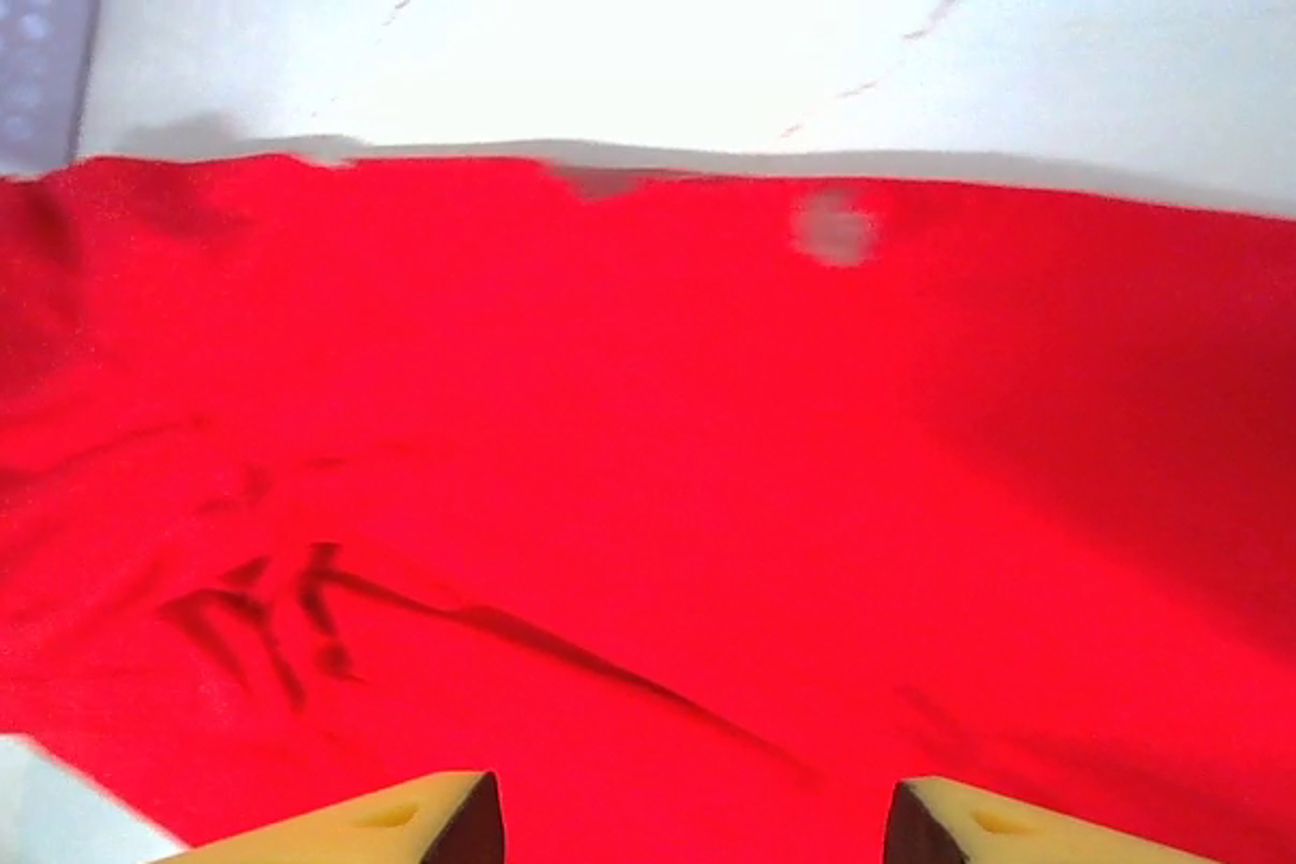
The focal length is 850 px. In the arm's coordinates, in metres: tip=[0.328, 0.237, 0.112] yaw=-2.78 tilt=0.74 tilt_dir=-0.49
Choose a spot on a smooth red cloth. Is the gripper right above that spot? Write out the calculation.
Smooth red cloth: pixel (709, 472)
Spot straight below the gripper: (920, 708)
Error right in the image ~ -0.049 m
Error up in the image ~ 0.051 m
Image right, in the arm's axes = (cos(yaw), sin(yaw)) = (cos(-2.78), sin(-2.78)) = (-0.935, -0.354)
Image up, in the arm's axes = (-sin(yaw), cos(yaw)) = (0.354, -0.935)
Move = error right * image right + error up * image up = -0.049 * (-0.935, -0.354) + 0.051 * (0.354, -0.935) = (0.064, -0.030) m
New position = tip + move = (0.328, 0.237) + (0.064, -0.030) = (0.392, 0.207) m
Length of the move = sqrt(0.064**2 + (-0.030)**2) = 0.071 m
Lined up (within 0.02 m)? 0.071 >= 0.02, so no
